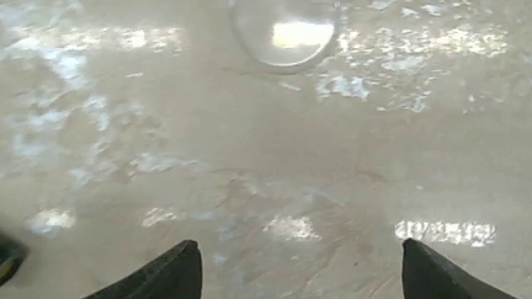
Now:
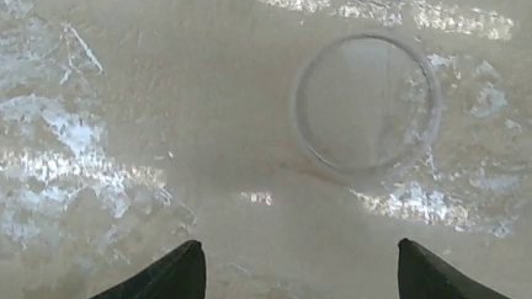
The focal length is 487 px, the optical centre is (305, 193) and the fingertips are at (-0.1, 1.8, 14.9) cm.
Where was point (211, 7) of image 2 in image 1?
out of view
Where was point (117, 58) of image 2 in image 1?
[92, 0]
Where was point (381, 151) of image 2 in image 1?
[303, 48]
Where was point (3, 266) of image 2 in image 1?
[15, 183]
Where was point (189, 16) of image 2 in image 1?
out of view
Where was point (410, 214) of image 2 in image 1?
[336, 100]
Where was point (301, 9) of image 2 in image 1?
out of view
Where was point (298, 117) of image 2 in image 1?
[233, 28]
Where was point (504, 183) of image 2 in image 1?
[411, 64]
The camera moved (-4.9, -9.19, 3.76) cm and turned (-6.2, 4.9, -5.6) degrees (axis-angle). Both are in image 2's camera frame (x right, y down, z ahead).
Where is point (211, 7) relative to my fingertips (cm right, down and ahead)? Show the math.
Same point in image 1: out of view, so can't triangulate
Depth by eye ~ 20.5 cm
Right of the camera = (x - centre x) * depth / focal length = (211 - 305) * 20.5 / 487 = -4.0 cm
Down from the camera = (y - centre y) * depth / focal length = (7 - 193) * 20.5 / 487 = -7.8 cm
From the fingertips = (right, down, depth) - fingertips = (-4.0, -7.8, 20.5) - (-0.1, 1.8, 14.9) = (-3.9, -9.6, 5.6) cm
Is that point where the fingertips would close? no
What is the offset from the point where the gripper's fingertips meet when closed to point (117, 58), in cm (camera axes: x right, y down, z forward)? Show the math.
Same point in image 1: (92, 0)
Lens distortion: small
Without the rotation = (92, 0) rotated by (6.2, -4.9, 5.6) degrees = (52, -98)
Shift in y = -98 - 58 = -156 px
Pixels from centre = -98 - 193 = -291 px
Depth = (focal length * move down - pixels from centre * move ahead) / shift = (487 * (-9.19) - (-291) * 3.76) / (-156) = (-4475.53 - (-1094.16)) / (-156) = -3381.37 / (-156) = 21.7 cm
Right of the camera = (x - centre x) * depth / focal length = (117 - 305) * 21.7 / 487 = -8.4 cm
Down from the camera = (y - centre y) * depth / focal length = (58 - 193) * 21.7 / 487 = -6.0 cm
From the fingertips = (right, down, depth) - fingertips = (-8.4, -6.0, 21.7) - (-0.1, 1.8, 14.9) = (-8.3, -7.8, 6.8) cm
Is that point where the fingertips would close? no
